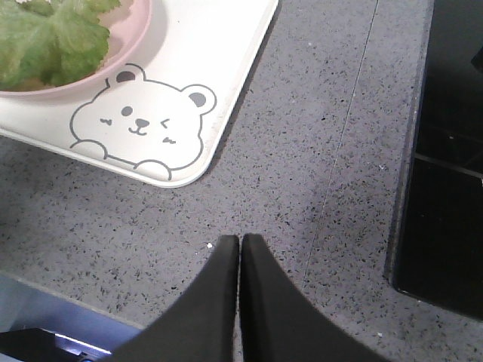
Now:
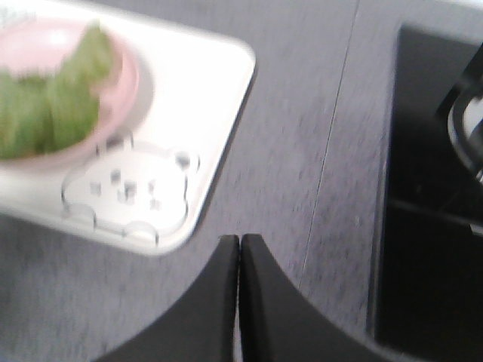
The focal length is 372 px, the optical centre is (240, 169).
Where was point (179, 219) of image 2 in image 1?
[194, 158]
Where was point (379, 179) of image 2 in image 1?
[408, 126]
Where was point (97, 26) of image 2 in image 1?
out of view
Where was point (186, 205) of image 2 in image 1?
[201, 144]
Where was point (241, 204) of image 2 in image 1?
[259, 144]
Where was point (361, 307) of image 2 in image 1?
[381, 253]
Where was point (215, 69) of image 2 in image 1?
[236, 2]
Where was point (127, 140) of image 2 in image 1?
[140, 75]
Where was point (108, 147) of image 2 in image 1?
[119, 81]
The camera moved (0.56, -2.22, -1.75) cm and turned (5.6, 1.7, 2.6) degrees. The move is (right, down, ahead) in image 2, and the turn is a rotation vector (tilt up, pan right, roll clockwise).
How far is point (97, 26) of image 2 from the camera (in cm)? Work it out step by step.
In image 1: out of view, so can't triangulate
Depth by eye ≈ 40.2 cm
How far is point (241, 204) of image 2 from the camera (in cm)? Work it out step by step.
In image 1: (259, 144)
Lens distortion: small
With the camera's turn undone = (259, 144) rotated by (-5.6, -1.7, -2.6) degrees = (248, 180)
Parallax in y = 180 - 204 = -24 px
Pixels from centre = 180 - 169 = 11 px
Depth = (focal length × move down - pixels from centre × move ahead) / parallax = (372 × (-2.22) - 11 × (-1.75)) / (-24) = (-825.84 - (-19.25)) / (-24) = -806.59 / (-24) = 33.6 cm
